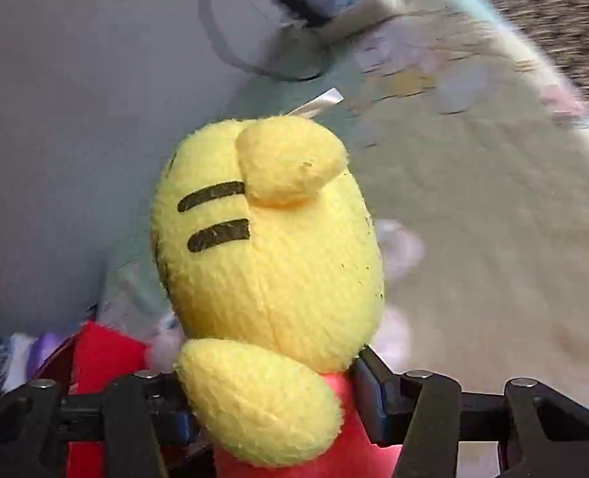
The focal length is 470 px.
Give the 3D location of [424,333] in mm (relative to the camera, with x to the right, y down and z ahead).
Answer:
(84, 61, 299)

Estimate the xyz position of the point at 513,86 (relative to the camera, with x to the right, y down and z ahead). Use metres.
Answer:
(0.163, -0.113, 0.319)

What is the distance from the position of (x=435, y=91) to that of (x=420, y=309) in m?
0.191

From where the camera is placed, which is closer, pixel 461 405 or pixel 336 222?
pixel 461 405

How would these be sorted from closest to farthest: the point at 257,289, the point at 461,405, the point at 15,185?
the point at 461,405 < the point at 257,289 < the point at 15,185

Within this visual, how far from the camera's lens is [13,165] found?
73.3 centimetres

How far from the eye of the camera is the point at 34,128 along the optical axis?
69.0cm

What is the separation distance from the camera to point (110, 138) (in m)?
0.728

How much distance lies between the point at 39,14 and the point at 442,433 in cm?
71.0

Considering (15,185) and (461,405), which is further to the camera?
(15,185)

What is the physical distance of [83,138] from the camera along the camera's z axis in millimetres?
721

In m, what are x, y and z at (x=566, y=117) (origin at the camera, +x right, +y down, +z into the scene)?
(0.180, -0.080, 0.275)

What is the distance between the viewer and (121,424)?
75mm

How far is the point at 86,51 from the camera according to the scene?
24.16 inches

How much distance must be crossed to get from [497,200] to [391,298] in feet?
0.330

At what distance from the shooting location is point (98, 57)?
0.625 metres

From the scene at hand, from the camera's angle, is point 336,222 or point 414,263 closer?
point 336,222

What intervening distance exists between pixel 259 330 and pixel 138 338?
0.576 m

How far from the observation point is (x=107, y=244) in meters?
0.894

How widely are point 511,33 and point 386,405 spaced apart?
1.192 ft

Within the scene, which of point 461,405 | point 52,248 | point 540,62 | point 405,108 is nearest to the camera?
point 461,405

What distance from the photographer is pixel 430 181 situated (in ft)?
1.151

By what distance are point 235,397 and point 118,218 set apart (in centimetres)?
82.0
